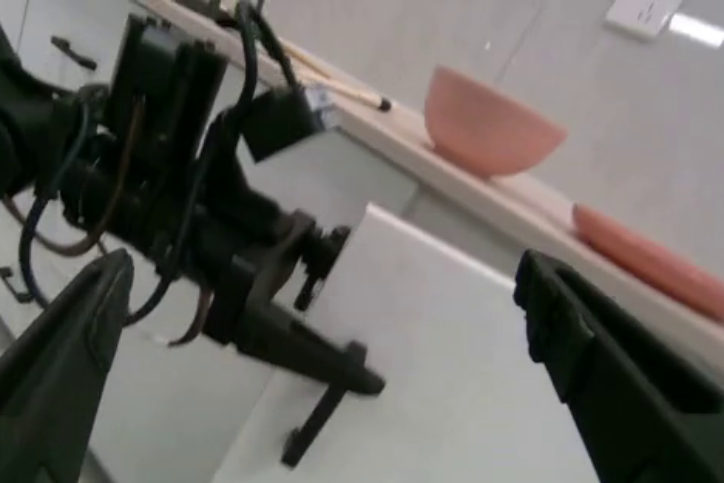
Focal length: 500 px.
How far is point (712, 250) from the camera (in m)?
0.784
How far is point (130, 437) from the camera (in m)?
0.787
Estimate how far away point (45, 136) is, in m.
0.269
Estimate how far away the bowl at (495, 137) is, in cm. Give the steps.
True size ≈ 12.3 cm
Edge pixels: (427, 103), (540, 160)
Size in the image = √((540 − 427)² + (160 − 103)²) = 127 px
Depth = focal length × true size / size in the image = 500 × 12.3 / 127 = 48.4 cm
